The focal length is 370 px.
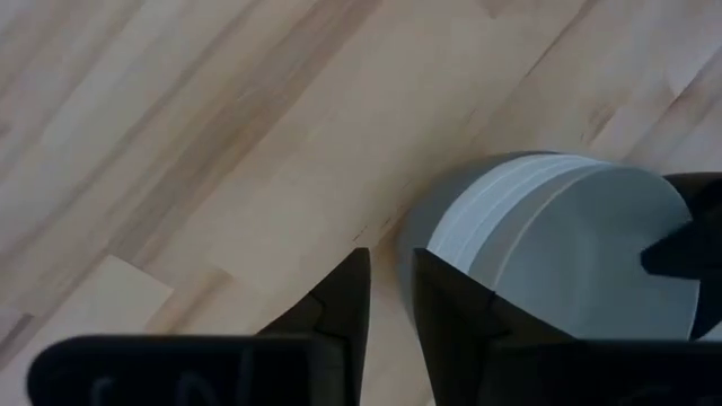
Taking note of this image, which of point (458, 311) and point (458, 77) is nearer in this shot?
point (458, 311)

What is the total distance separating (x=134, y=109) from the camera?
189 mm

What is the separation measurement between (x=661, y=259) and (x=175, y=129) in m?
0.28

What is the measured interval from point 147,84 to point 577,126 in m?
0.31

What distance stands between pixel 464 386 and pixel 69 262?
220mm

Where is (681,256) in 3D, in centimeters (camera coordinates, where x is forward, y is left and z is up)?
(19.5, -17.2, -2.7)

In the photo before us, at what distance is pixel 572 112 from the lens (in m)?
0.29

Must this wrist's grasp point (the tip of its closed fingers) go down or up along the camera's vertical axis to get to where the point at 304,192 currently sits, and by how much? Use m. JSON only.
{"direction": "up", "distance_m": 0.028}

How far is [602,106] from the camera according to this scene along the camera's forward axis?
0.30 metres

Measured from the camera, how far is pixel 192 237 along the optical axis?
0.22 meters

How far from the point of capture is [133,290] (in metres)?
0.21

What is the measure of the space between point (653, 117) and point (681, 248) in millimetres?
188

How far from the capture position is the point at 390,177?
250 mm

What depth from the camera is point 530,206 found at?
189 mm

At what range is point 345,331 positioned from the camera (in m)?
0.06

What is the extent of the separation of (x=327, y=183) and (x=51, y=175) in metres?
0.15

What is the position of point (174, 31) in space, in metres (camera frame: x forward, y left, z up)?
(0.186, 0.097, 0.091)

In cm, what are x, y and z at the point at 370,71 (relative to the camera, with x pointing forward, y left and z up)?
(22.7, -0.4, 8.4)

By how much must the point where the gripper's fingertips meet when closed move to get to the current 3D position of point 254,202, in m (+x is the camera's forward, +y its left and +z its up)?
(0.113, 0.077, 0.022)

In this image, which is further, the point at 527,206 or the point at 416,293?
the point at 527,206

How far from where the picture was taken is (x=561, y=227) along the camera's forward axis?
259mm

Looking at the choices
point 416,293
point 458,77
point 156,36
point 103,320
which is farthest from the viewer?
point 458,77

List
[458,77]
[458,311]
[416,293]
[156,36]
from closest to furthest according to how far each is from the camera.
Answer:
[458,311] < [416,293] < [156,36] < [458,77]

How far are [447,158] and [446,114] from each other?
0.101 feet

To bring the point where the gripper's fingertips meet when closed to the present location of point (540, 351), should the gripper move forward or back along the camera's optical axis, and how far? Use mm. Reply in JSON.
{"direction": "back", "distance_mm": 65}

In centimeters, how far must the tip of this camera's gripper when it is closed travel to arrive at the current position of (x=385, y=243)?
15.3

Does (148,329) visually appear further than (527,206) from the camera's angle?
Yes
